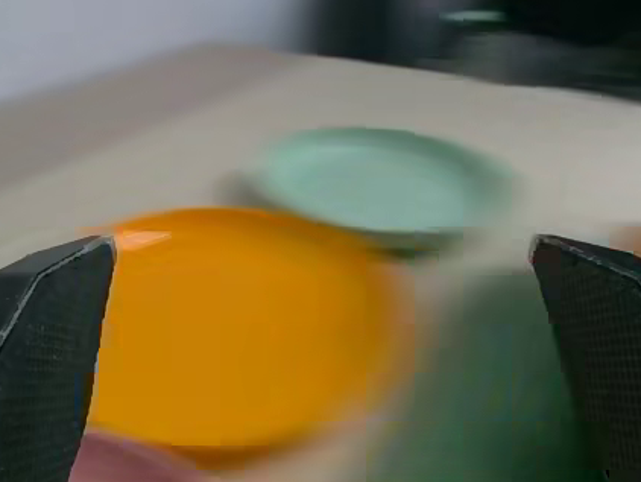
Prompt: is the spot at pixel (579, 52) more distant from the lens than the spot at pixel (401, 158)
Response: Yes

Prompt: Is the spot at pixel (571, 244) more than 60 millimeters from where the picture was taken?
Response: Yes

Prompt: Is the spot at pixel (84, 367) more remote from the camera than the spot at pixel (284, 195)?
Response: No

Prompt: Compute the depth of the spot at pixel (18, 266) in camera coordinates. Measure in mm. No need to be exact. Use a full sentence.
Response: As far as I can tell, the spot at pixel (18, 266) is 75 millimeters from the camera.

